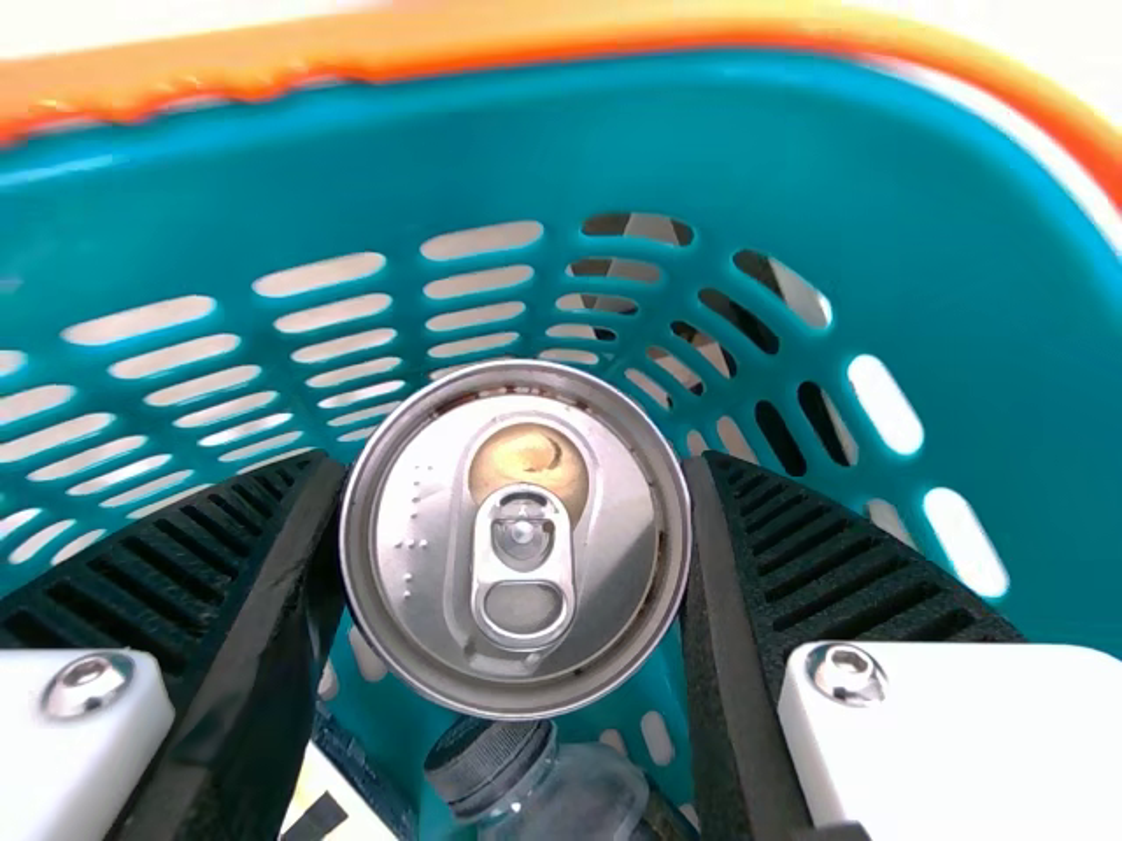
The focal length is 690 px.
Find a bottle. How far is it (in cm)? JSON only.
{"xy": [523, 787], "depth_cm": 20.3}
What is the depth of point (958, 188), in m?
0.110
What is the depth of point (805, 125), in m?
0.117
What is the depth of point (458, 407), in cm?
11.2
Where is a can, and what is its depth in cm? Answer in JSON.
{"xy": [516, 544], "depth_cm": 10.5}
